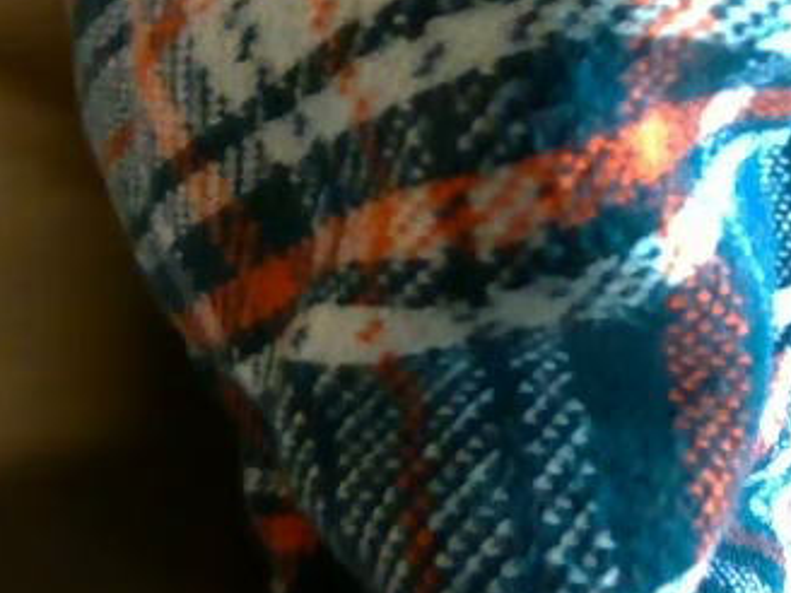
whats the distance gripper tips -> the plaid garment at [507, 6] Roughly 5.7 cm.
